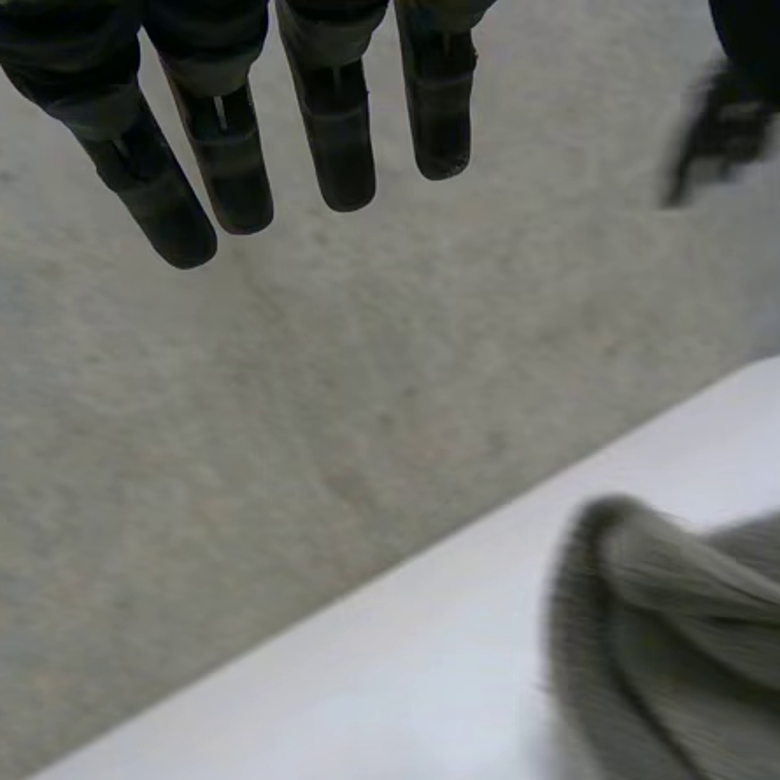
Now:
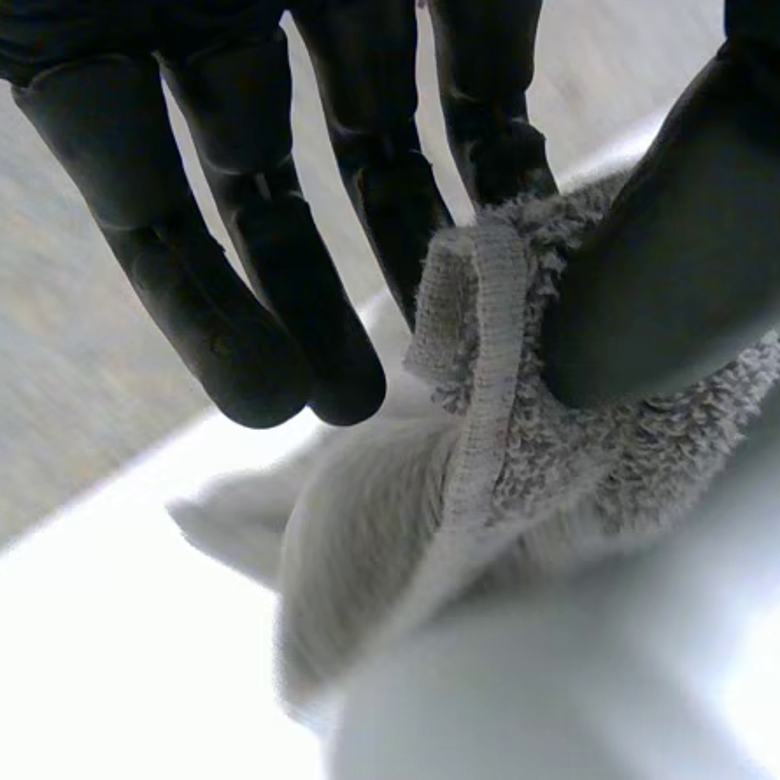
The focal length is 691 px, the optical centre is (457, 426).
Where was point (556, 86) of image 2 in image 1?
[485, 439]
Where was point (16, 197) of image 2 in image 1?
out of view
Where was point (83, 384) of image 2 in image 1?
[15, 689]
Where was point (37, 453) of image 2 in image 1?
out of view
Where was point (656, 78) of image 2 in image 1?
[573, 432]
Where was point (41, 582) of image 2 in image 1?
out of view
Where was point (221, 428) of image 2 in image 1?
[136, 744]
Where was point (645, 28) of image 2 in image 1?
[564, 395]
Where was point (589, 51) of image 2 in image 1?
[515, 412]
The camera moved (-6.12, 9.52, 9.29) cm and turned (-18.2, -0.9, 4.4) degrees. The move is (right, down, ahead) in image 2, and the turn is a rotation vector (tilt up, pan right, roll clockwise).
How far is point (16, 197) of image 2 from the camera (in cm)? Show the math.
In image 1: out of view, so can't triangulate
Estimated depth: about 50.9 cm
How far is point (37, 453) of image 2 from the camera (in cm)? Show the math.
In image 1: out of view, so can't triangulate
Estimated depth: about 56.1 cm
